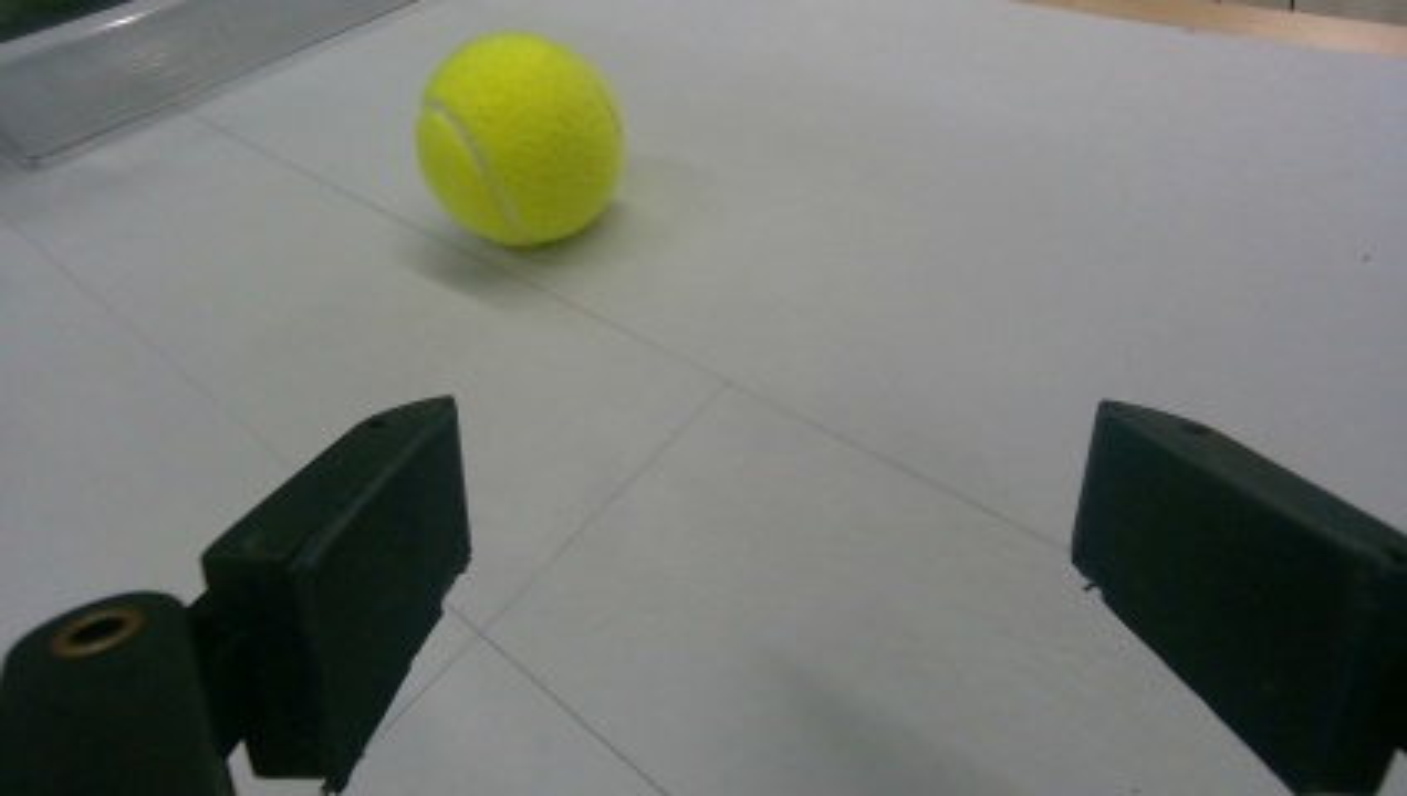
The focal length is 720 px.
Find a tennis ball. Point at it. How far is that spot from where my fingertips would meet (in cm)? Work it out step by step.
Where the fingertips would meet: pixel (758, 453), depth ≈ 11.2 cm
Tennis ball: pixel (519, 137), depth ≈ 21.1 cm
Ahead = object depth − fingertip depth = 21.1 − 11.2 = 9.9 cm
Right of the fingertips ≈ -6.2 cm
Down from the fingertips ≈ -8.5 cm
Distance = √(ahead² + right² + down²) = √(9.9² + (-6.2)² + (-8.5)²) = 14.4 cm
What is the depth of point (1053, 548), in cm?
16.2
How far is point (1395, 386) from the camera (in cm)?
18.5
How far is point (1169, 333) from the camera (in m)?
0.205
